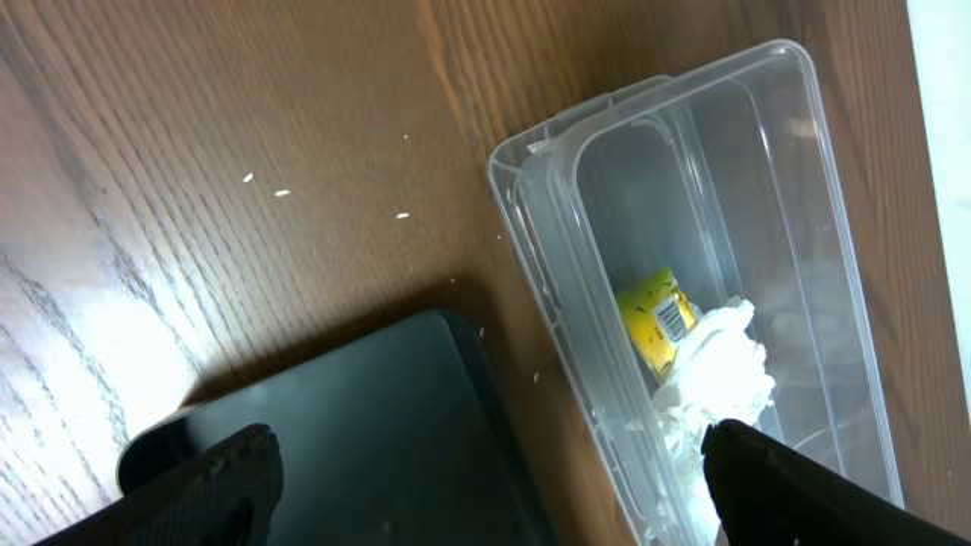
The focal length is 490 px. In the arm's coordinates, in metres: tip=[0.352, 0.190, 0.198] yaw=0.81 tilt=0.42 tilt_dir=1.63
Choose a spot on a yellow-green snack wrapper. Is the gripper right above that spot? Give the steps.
Yellow-green snack wrapper: at (656, 317)
Where the gripper would land: (384, 279)
Offset right in the image ≈ 0.163 m
Offset up in the image ≈ -0.025 m
Image right, in the arm's axes = (cos(yaw), sin(yaw)) = (cos(0.81), sin(0.81)) = (0.689, 0.724)
Image up, in the arm's axes = (-sin(yaw), cos(yaw)) = (-0.724, 0.689)
Move = offset right · image right + offset up · image up = 0.163 · (0.689, 0.724) + (-0.025) · (-0.724, 0.689) = (0.130, 0.101) m
New position = tip + move = (0.352, 0.190) + (0.130, 0.101) = (0.482, 0.291) m
Length of the move = √(0.130² + 0.101²) = 0.165 m
Lined up (within 0.02 m)? 0.165 ≥ 0.02, so no
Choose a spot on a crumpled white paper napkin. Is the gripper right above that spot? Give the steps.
Crumpled white paper napkin: at (713, 381)
Where the gripper would land: (384, 279)
Offset right in the image ≈ 0.199 m
Offset up in the image ≈ -0.066 m
Image right, in the arm's axes = (cos(yaw), sin(yaw)) = (cos(0.81), sin(0.81)) = (0.689, 0.724)
Image up, in the arm's axes = (-sin(yaw), cos(yaw)) = (-0.724, 0.689)
Move = offset right · image right + offset up · image up = 0.199 · (0.689, 0.724) + (-0.066) · (-0.724, 0.689) = (0.185, 0.099) m
New position = tip + move = (0.352, 0.190) + (0.185, 0.099) = (0.537, 0.289) m
Length of the move = √(0.185² + 0.099²) = 0.210 m
Lined up (within 0.02 m)? 0.210 ≥ 0.02, so no
